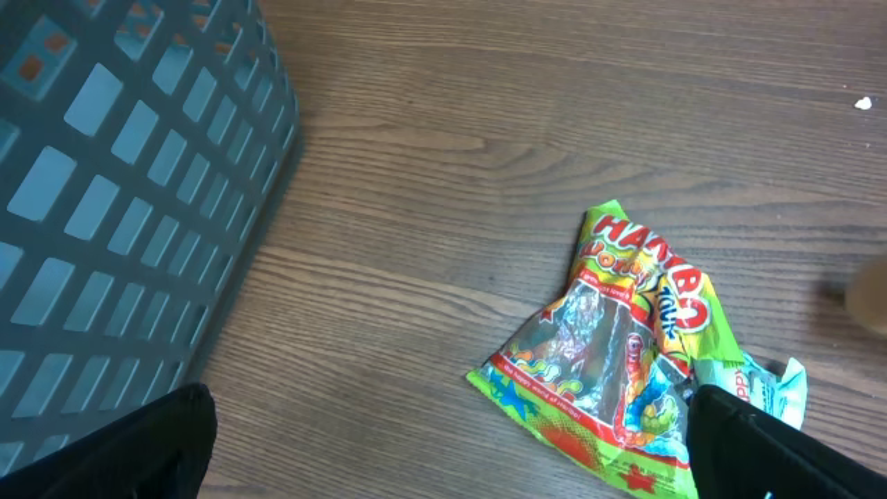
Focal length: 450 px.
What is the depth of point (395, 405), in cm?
30.6
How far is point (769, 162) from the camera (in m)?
0.334
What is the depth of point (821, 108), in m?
0.343
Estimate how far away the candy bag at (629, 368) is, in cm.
26.8
